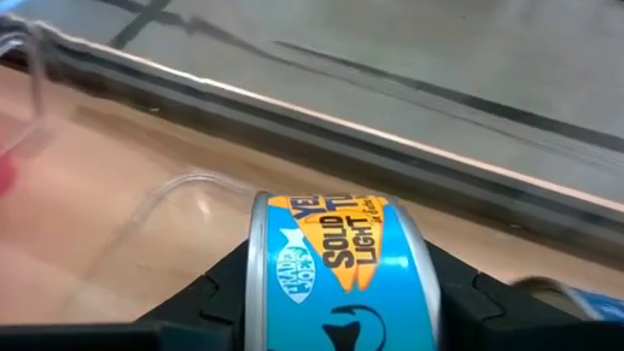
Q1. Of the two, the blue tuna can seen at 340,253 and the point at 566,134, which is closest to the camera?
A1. blue tuna can seen at 340,253

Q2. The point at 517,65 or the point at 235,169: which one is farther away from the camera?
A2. point at 517,65

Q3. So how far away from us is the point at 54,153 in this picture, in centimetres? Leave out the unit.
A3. 21

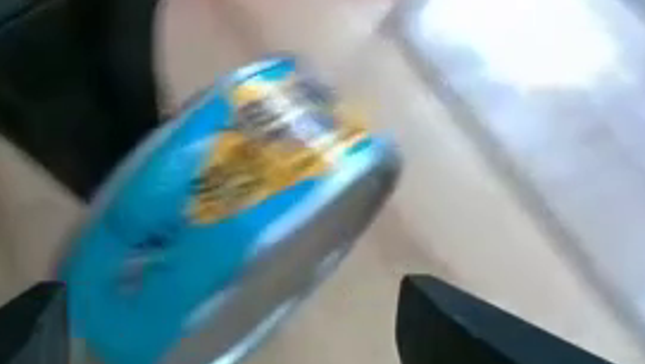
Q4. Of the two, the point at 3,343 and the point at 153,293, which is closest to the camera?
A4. point at 3,343

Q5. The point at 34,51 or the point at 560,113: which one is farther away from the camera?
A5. point at 560,113

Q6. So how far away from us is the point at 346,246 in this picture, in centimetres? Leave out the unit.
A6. 20

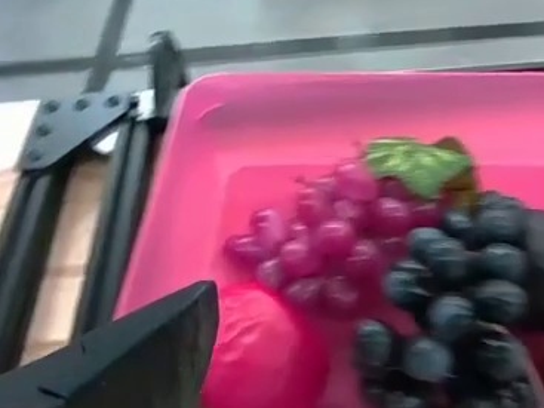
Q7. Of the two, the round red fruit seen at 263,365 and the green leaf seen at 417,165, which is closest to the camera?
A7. round red fruit

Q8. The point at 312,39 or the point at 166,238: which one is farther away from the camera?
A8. point at 312,39

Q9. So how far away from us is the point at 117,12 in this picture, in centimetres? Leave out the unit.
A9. 191

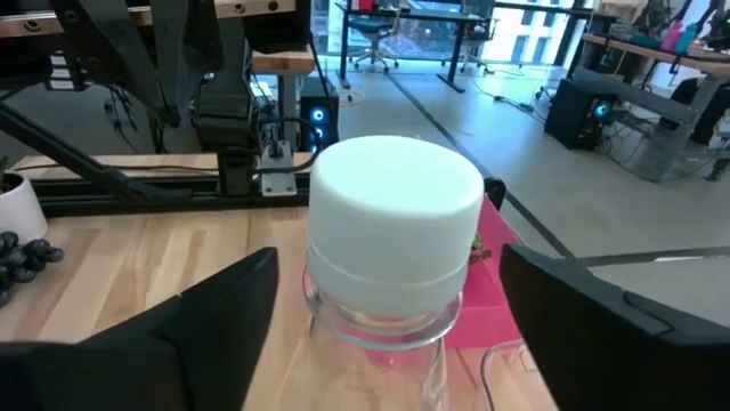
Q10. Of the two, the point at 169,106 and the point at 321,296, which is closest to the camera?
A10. point at 321,296

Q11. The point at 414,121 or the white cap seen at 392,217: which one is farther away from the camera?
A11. point at 414,121

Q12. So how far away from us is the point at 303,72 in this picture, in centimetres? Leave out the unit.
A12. 141

